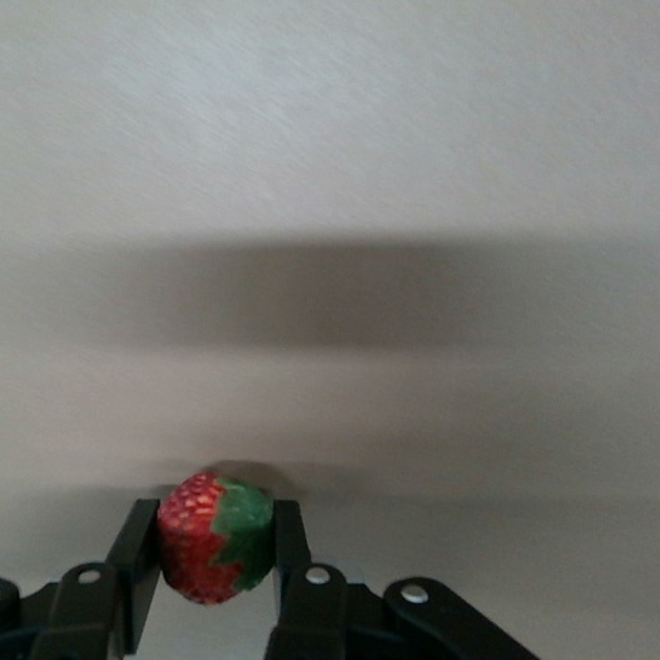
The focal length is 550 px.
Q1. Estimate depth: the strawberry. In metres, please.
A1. 0.134 m

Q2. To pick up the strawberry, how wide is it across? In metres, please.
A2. 0.029 m

